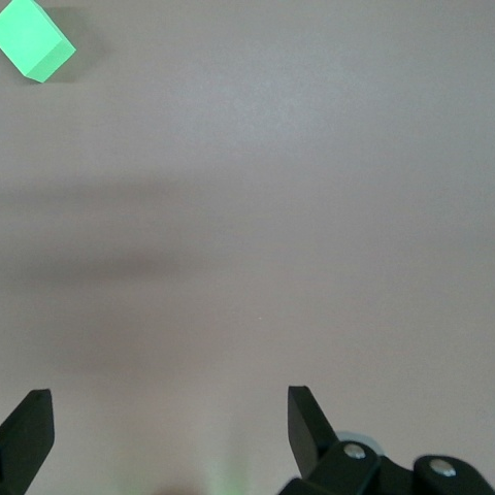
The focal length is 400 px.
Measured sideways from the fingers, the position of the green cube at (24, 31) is 17.6 cm to the left.
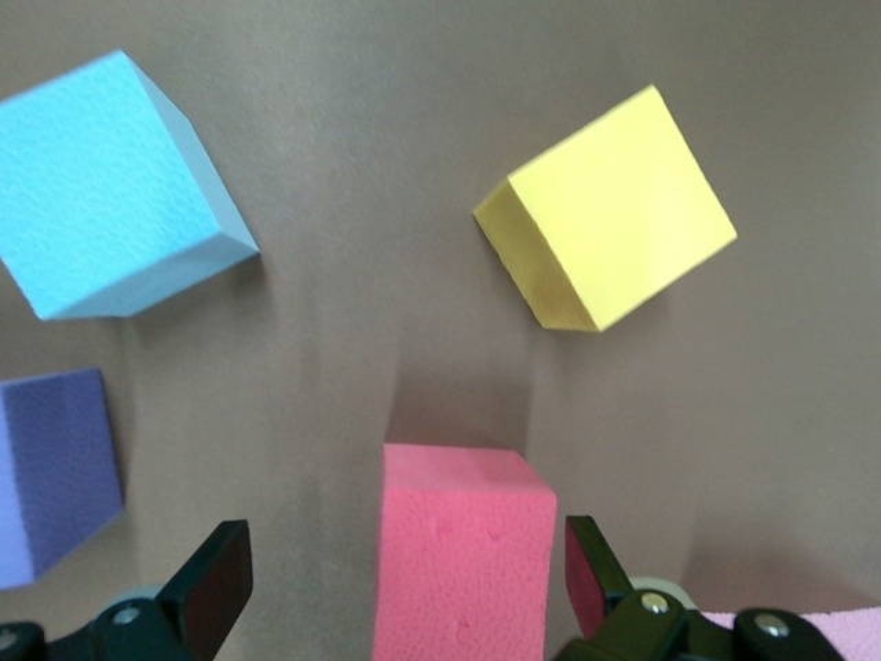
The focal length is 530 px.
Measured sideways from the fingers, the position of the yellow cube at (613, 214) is 6.8 cm to the right.
